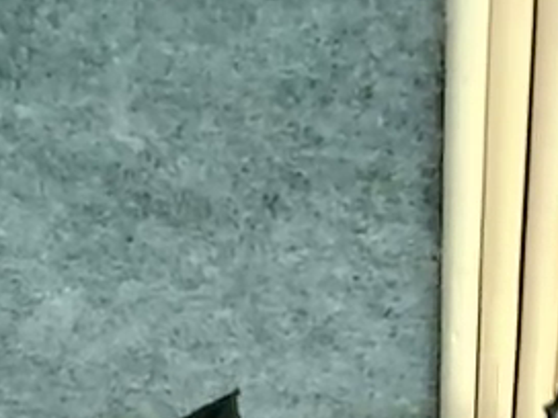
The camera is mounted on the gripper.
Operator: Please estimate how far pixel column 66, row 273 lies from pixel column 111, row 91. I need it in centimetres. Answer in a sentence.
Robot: From pixel column 66, row 273 to pixel column 111, row 91 it is 3.0 cm.
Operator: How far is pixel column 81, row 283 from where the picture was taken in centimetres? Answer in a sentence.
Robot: The range from the camera to pixel column 81, row 283 is 14.4 cm.
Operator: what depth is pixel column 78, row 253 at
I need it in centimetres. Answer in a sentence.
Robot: Measured from the camera, pixel column 78, row 253 is 14.2 cm away.
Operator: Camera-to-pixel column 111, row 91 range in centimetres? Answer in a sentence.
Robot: The distance from the camera to pixel column 111, row 91 is 13.2 cm.
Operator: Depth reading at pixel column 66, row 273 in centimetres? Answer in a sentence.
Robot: From the viewpoint of this photo, pixel column 66, row 273 is 14.3 cm away.
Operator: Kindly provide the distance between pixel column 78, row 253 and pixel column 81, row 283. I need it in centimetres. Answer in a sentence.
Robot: The distance from pixel column 78, row 253 to pixel column 81, row 283 is 0.5 cm.
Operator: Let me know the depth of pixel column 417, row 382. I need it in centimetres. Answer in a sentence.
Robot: Measured from the camera, pixel column 417, row 382 is 14.9 cm away.
